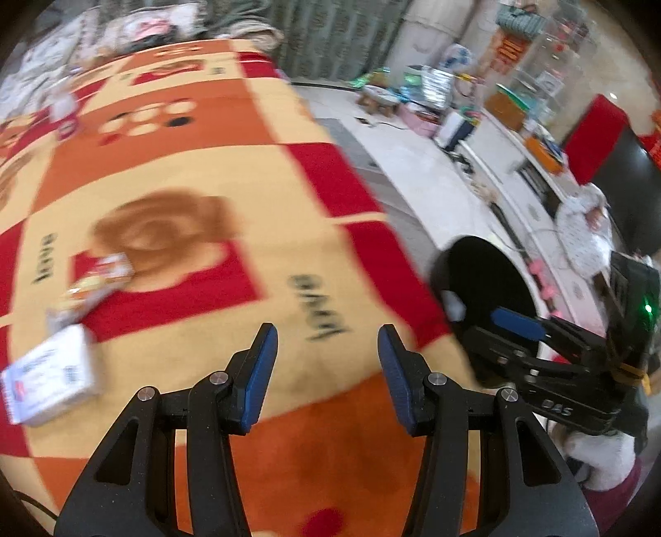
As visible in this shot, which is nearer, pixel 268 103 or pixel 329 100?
pixel 268 103

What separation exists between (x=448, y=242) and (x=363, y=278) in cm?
97.1

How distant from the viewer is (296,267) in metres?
0.191

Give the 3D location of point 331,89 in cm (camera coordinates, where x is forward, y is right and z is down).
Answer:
(163.1, 3.4, -141.2)

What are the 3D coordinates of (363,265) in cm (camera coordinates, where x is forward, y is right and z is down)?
(20.9, 3.0, -0.4)

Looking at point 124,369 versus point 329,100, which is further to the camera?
point 329,100

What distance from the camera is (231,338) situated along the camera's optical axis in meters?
0.152

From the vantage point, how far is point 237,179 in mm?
220

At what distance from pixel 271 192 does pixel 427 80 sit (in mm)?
1913

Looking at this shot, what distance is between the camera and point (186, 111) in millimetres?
265

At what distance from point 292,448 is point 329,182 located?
236mm

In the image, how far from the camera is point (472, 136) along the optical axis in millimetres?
1327

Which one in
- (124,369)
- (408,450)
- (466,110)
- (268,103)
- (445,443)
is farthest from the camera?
(466,110)

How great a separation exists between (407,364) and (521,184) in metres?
1.628

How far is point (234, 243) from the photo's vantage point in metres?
0.187

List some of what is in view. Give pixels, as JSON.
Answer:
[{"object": "crumpled snack wrapper", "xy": [89, 289]}, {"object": "white box", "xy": [51, 378]}]

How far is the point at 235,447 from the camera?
4.63 inches

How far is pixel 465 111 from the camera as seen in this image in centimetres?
137.0
